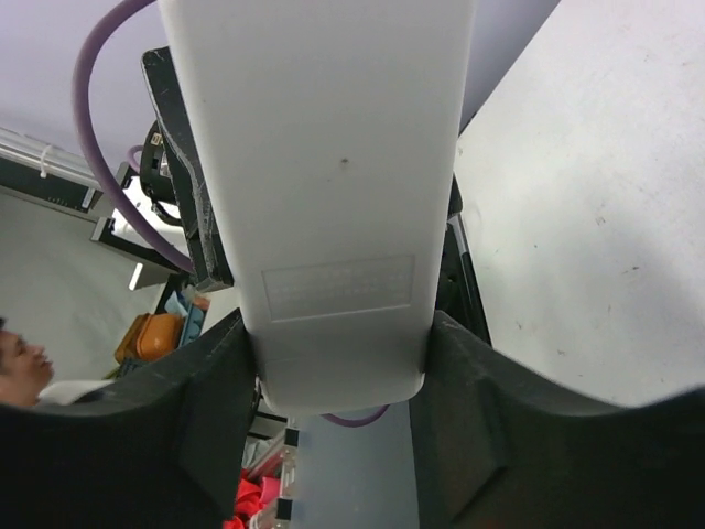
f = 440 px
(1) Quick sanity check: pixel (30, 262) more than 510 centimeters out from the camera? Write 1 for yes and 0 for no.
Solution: 0
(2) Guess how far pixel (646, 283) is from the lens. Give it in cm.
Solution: 27.7 centimeters.
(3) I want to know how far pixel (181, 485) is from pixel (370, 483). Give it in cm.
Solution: 49.2 centimeters.
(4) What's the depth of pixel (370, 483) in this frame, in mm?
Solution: 510 millimeters.
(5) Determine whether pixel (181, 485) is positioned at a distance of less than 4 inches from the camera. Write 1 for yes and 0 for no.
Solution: 1
